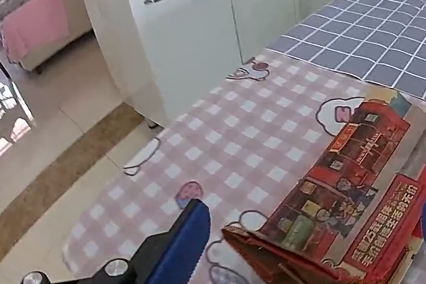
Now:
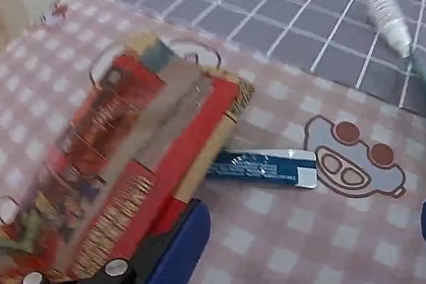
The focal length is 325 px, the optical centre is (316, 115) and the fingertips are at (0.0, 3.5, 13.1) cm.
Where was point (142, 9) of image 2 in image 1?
[341, 71]
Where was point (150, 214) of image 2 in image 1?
[419, 210]
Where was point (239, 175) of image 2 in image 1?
out of view
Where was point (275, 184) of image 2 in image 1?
out of view
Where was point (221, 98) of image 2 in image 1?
out of view
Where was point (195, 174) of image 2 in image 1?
out of view
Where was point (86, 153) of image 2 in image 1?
[357, 170]
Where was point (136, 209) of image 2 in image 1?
[408, 206]
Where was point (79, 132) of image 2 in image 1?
[348, 155]
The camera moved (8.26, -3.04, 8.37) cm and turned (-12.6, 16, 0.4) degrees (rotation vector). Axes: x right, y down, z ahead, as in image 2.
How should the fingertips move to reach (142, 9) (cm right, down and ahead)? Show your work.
Same point in image 1: (341, 71)
Lens distortion: too large to triangulate
Estimated depth ~ 23.8 cm
Right of the camera ~ -14.8 cm
Down from the camera ~ -9.1 cm
From the fingertips = (right, down, depth) - fingertips = (-14.8, -9.1, 23.8) - (0.0, 3.5, 13.1) = (-14.8, -12.6, 10.7) cm
Between the fingers? no
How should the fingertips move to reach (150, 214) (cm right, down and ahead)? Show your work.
Same point in image 1: (419, 210)
Lens distortion: too large to triangulate
Estimated depth ~ 12.6 cm
Right of the camera ~ -7.4 cm
Down from the camera ~ 4.4 cm
From the fingertips = (right, down, depth) - fingertips = (-7.4, 4.4, 12.6) - (0.0, 3.5, 13.1) = (-7.4, 0.9, -0.5) cm
Between the fingers? no
